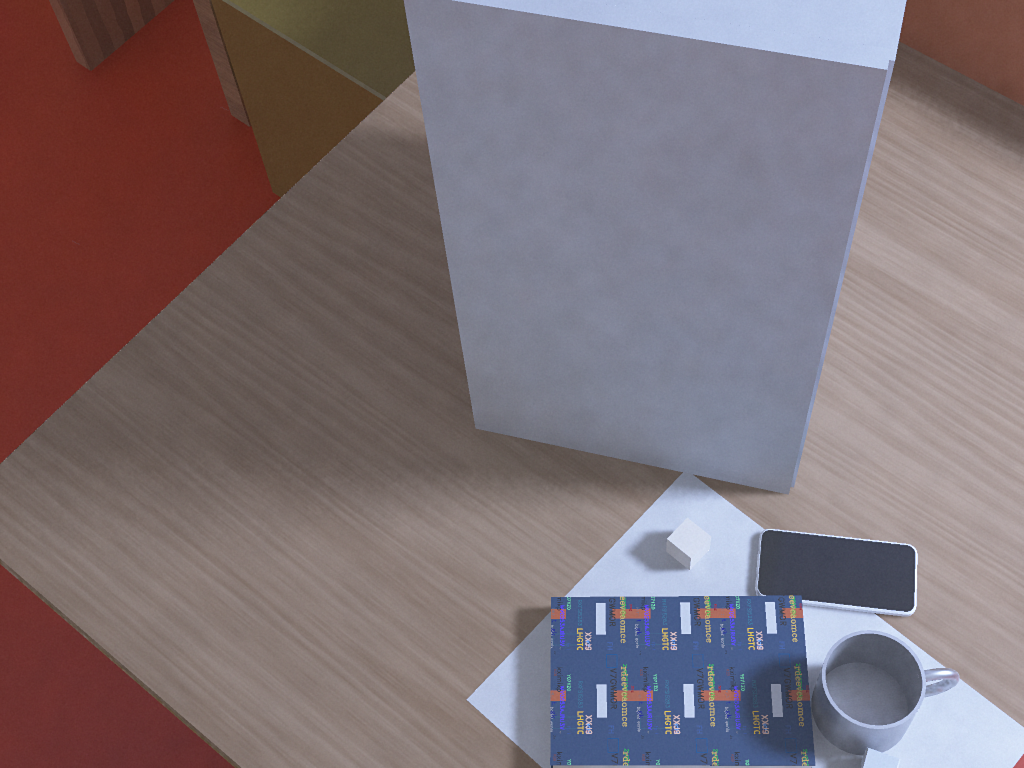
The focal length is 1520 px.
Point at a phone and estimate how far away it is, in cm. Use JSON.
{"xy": [838, 571], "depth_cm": 141.1}
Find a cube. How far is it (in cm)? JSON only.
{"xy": [688, 543], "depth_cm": 141.1}
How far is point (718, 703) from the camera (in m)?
1.339
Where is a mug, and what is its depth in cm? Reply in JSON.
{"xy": [872, 691], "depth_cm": 135.7}
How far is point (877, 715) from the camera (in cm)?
134.6
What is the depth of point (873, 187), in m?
1.634
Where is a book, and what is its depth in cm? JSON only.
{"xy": [679, 683], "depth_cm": 135.0}
